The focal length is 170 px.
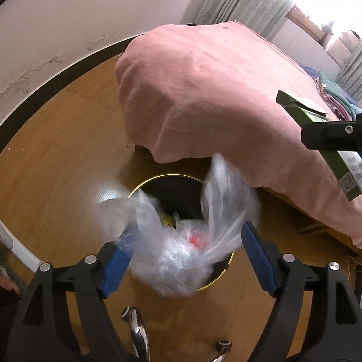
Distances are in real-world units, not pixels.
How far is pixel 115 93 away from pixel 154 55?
57.7cm

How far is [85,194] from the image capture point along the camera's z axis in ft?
1.67

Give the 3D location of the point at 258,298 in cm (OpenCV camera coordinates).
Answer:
(31.4, 48.8, 53.0)

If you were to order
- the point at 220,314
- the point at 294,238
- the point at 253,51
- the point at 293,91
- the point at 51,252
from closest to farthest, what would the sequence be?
1. the point at 51,252
2. the point at 220,314
3. the point at 293,91
4. the point at 253,51
5. the point at 294,238

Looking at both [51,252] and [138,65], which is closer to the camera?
[138,65]

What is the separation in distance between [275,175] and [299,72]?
1.37 metres

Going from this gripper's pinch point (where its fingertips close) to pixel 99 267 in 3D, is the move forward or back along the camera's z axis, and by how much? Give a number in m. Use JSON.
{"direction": "back", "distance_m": 0.059}

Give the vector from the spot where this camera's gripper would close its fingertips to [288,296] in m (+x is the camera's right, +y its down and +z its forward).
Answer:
(0.038, 0.012, -0.083)

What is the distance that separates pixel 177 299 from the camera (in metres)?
0.47

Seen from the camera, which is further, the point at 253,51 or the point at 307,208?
the point at 253,51

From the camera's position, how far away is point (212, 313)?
1.533 ft

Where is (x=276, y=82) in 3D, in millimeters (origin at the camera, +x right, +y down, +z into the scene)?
(344, -360, 473)

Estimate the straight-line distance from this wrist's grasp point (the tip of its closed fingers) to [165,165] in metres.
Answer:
0.54

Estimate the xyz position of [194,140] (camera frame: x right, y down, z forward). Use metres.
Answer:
(0.029, -0.087, 0.363)

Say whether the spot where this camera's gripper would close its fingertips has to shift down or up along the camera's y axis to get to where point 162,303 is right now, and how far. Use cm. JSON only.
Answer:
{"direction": "down", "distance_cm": 36.0}

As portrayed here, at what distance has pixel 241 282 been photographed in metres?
0.55

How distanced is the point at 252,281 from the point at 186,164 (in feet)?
1.82

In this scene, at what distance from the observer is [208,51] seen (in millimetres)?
346

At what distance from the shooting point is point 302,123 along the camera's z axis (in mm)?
101

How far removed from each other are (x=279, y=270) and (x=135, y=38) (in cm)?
48.6

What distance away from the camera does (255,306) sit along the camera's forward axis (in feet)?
1.67

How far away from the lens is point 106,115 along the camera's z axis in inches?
26.54

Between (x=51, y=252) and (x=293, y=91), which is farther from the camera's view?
(x=293, y=91)

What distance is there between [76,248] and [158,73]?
1.724 feet

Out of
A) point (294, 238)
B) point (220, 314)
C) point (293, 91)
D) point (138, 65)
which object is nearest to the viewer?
point (138, 65)

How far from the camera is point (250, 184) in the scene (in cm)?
43.7

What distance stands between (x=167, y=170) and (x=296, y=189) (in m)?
0.46
